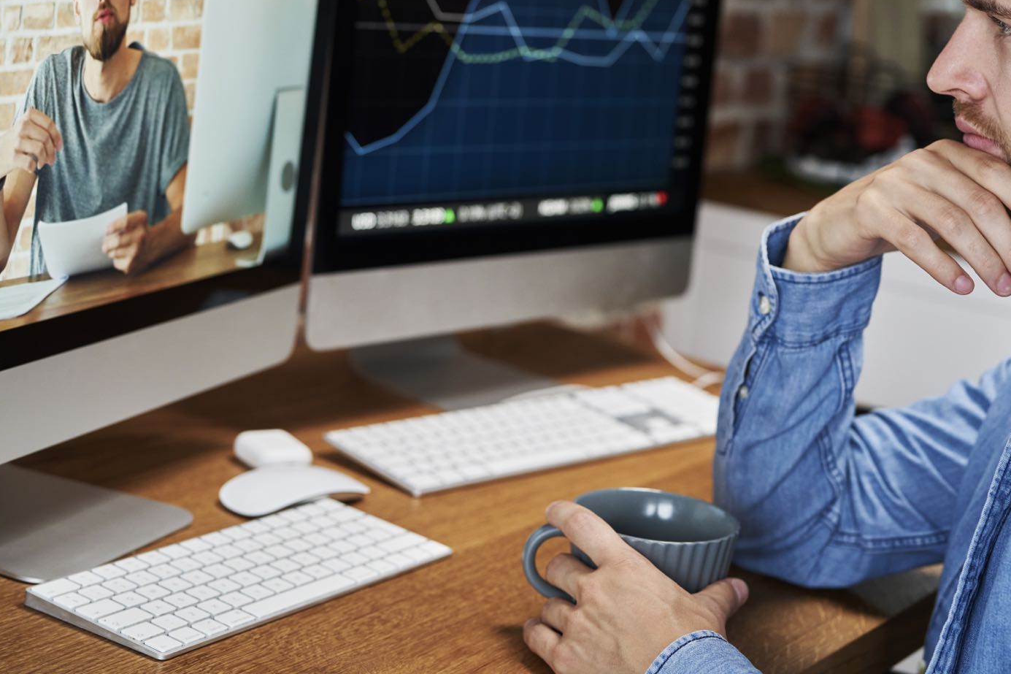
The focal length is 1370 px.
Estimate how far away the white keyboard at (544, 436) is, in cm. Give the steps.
Edges: (359, 463), (717, 399)
Real size ~ 35.6 cm
Size in pixels = sqrt((717 - 359)**2 + (463 - 399)**2) = 364 px
Depth = focal length * real size / size in pixels = 1370 * 35.6 / 364 = 134.0 cm
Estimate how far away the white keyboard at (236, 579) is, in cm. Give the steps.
Edges: (25, 600), (449, 550)
Real size ~ 30.7 cm
Size in pixels = sqrt((449 - 25)**2 + (600 - 550)**2) = 427 px
Depth = focal length * real size / size in pixels = 1370 * 30.7 / 427 = 98.5 cm
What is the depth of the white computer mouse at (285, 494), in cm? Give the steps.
Edges: (221, 504), (353, 478)
Real size ~ 11.2 cm
Size in pixels = sqrt((353 - 221)**2 + (504 - 478)**2) = 135 px
Depth = focal length * real size / size in pixels = 1370 * 11.2 / 135 = 113.7 cm
